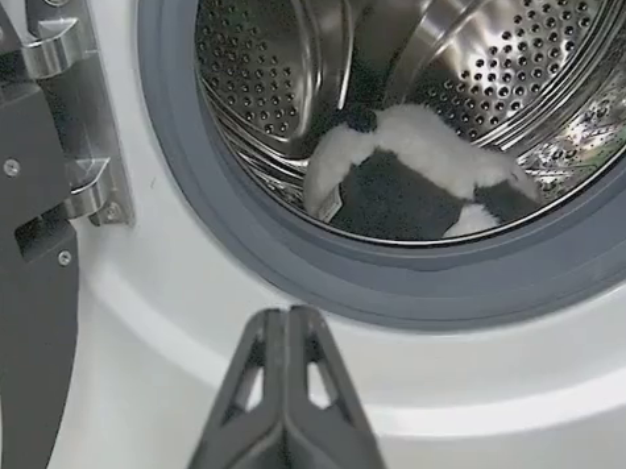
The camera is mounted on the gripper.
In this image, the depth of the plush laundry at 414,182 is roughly 0.54 metres.
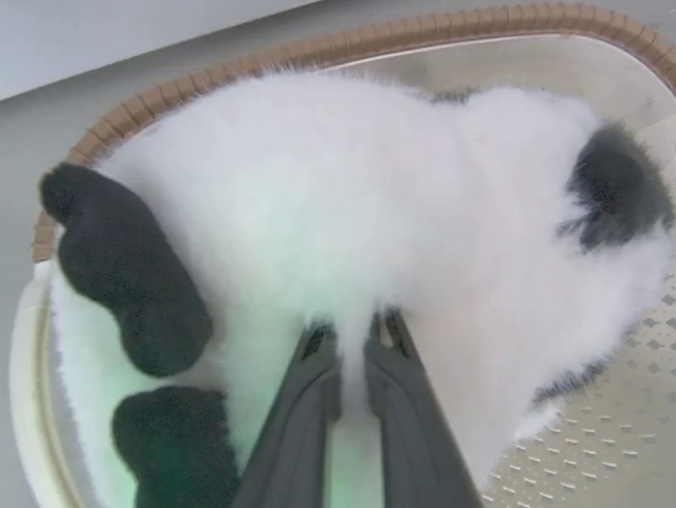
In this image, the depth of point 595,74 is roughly 0.22 metres.
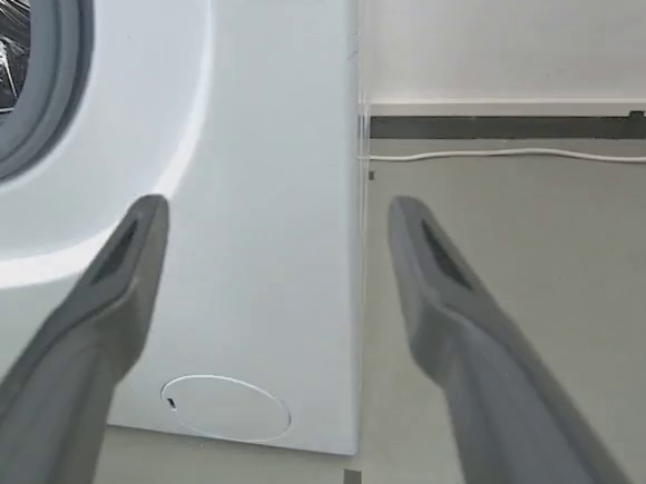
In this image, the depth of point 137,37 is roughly 0.26 metres.
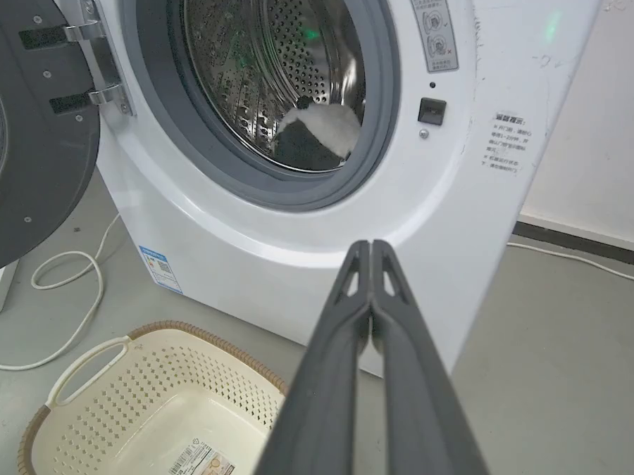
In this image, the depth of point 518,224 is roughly 0.85 metres.
